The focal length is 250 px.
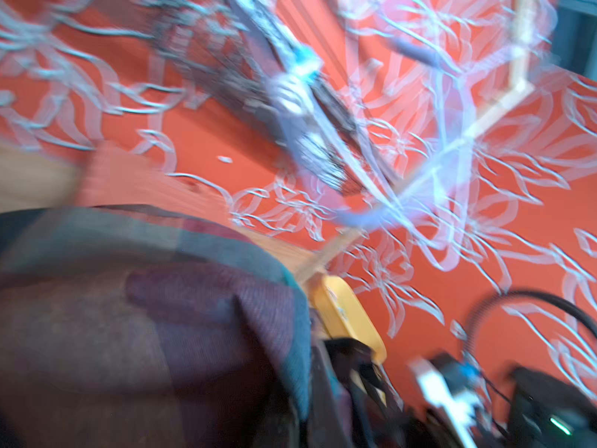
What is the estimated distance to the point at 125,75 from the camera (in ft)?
1.336

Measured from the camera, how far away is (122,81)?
0.411 metres

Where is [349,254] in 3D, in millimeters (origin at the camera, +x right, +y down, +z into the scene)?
(208, 111, 1002)

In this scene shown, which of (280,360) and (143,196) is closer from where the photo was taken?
(280,360)

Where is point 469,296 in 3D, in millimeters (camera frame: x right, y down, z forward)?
(494, 196, 716)

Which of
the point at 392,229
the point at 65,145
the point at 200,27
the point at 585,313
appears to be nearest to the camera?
the point at 200,27

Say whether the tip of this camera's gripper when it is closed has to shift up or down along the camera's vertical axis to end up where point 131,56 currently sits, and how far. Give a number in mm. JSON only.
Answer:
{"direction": "up", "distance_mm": 293}

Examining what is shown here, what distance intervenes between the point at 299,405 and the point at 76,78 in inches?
20.91

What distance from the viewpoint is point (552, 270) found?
0.617 m

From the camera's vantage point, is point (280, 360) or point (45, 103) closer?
point (280, 360)

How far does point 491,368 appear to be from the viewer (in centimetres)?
64.7

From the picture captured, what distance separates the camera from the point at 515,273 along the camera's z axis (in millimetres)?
661

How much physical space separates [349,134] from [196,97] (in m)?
0.359

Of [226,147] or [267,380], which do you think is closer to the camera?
[267,380]

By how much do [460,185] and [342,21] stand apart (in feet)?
2.033

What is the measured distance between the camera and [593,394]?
529mm

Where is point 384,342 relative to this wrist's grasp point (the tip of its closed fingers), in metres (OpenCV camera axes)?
(0.284, 0.320, 0.739)

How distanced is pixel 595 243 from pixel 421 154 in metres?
0.467

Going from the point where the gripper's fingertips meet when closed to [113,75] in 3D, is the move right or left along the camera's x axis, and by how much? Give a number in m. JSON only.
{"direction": "left", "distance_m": 0.296}

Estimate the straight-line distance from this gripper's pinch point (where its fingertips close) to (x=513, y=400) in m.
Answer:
0.318

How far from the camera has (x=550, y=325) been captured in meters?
0.597

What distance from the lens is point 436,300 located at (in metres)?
0.770

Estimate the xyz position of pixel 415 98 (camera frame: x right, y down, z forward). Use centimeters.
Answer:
(31.0, -31.2, 64.8)

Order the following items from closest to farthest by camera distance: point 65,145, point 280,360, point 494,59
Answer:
point 280,360
point 65,145
point 494,59

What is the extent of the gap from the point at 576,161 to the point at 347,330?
2.421ft

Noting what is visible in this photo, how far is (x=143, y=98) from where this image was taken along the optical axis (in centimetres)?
43.9

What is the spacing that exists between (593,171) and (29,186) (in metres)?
1.165
